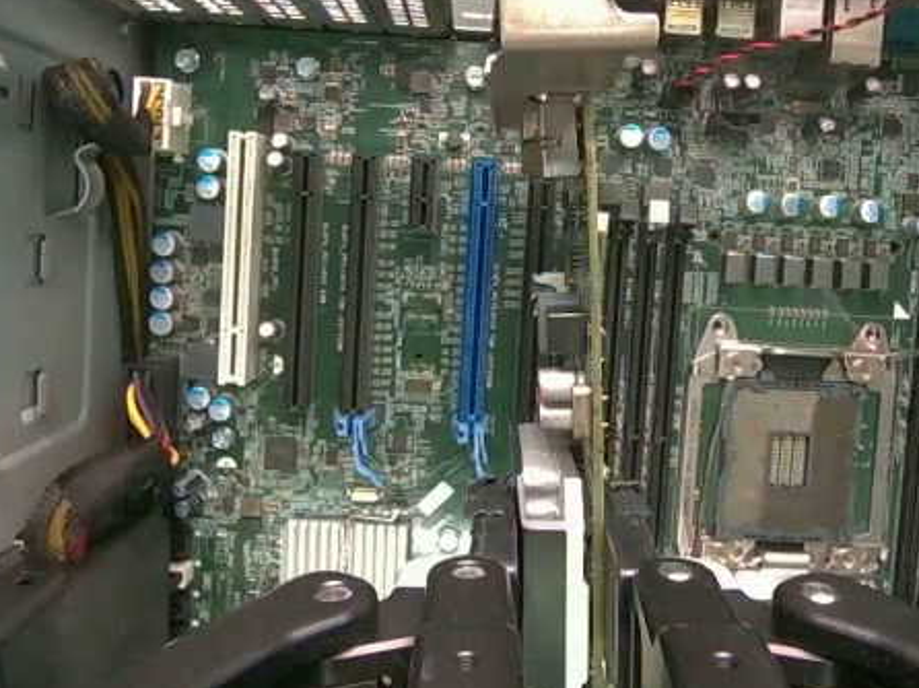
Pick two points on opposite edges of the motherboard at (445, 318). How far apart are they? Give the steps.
Physical size ≈ 27.2 cm
Edges: (151, 326), (917, 307)
Size in the image = √((917 − 151)² + (326 − 307)²) = 766 px
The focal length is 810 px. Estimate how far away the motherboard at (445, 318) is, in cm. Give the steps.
Depth = focal length × physical size / size in the image = 810 × 27.2 / 766 = 28.8 cm
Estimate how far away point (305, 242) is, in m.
0.278
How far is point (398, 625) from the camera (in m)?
0.101
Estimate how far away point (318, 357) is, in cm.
28.6
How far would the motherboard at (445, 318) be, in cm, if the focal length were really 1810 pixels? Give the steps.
Depth = focal length × physical size / size in the image = 1810 × 27.2 / 766 = 64.3 cm
